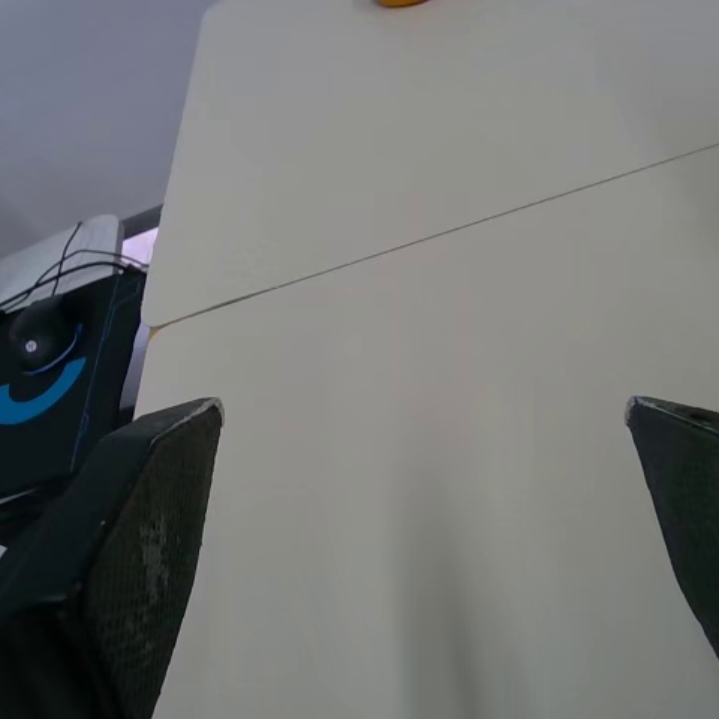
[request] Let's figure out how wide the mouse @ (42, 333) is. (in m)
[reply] 0.062 m.
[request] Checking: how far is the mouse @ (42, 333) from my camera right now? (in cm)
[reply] 55.7 cm.
